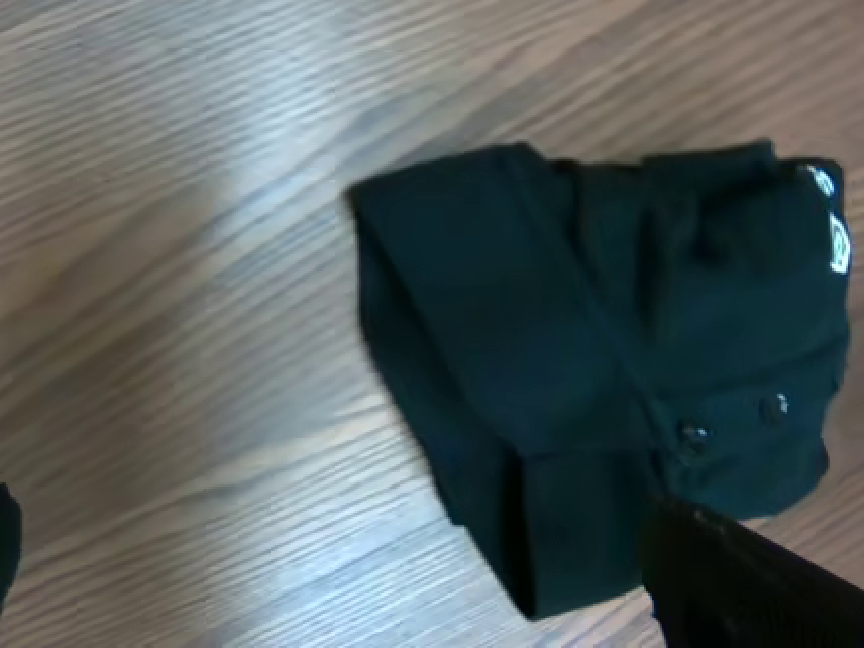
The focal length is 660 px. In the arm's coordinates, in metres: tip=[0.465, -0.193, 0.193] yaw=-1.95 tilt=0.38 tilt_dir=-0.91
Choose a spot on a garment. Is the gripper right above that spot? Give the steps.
Garment: at (606, 332)
Spot straight below the gripper: (244, 303)
Error right in the picture: about 0.132 m
Error up in the picture: about -0.004 m
Picture right, in the arm's axes = (cos(yaw), sin(yaw)) = (cos(-1.95), sin(-1.95)) = (-0.370, -0.929)
Picture up, in the arm's axes = (-sin(yaw), cos(yaw)) = (0.929, -0.370)
Move = error right * picture right + error up * picture up = 0.132 * (-0.370, -0.929) + (-0.004) * (0.929, -0.370) = (-0.053, -0.121) m
Goal = tip + move = (0.465, -0.193) + (-0.053, -0.121) = (0.412, -0.314) m
Length of the move = sqrt((-0.053)^2 + (-0.121)^2) = 0.132 m
Lined up (within 0.02 m)? 0.132 >= 0.02, so no
